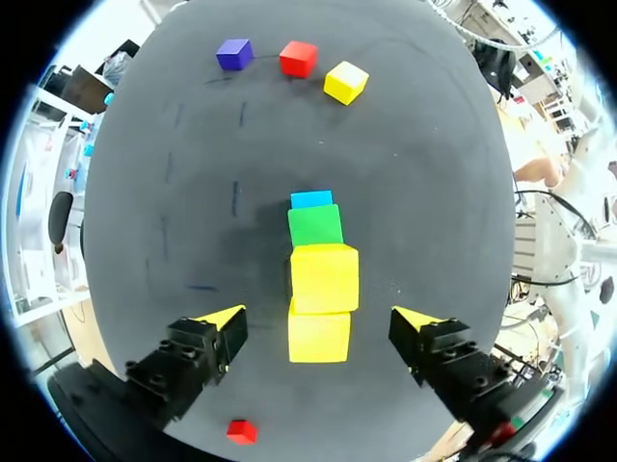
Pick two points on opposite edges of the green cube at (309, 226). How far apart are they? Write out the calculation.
Physical size ~ 3.0 cm
Edge pixels: (290, 229), (341, 223)
Size in pixels = sqrt((341 - 290)**2 + (229 - 223)**2) = 51 px
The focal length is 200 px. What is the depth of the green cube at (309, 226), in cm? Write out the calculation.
Depth = focal length * physical size / size in pixels = 200 * 3.0 / 51 = 11.8 cm
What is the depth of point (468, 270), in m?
0.193
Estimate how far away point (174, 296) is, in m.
0.171
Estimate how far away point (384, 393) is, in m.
0.192
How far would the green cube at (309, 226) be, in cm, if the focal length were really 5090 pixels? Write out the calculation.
Depth = focal length * physical size / size in pixels = 5090 * 3.0 / 51 = 299.4 cm
